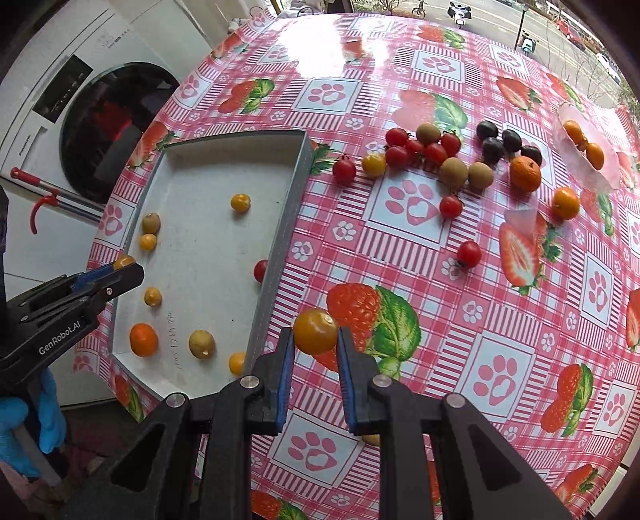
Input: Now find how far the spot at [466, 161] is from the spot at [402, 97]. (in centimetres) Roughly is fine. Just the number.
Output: 11
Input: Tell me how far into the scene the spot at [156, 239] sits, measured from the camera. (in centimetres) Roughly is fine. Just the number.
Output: 27
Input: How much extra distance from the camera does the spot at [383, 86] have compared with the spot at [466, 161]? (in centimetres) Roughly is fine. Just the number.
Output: 4
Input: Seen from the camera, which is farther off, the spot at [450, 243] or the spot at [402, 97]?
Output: spot at [402, 97]
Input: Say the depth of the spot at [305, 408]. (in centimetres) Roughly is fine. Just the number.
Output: 20
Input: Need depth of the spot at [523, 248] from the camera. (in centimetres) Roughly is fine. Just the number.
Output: 17
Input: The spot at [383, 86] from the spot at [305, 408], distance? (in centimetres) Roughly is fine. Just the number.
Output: 37
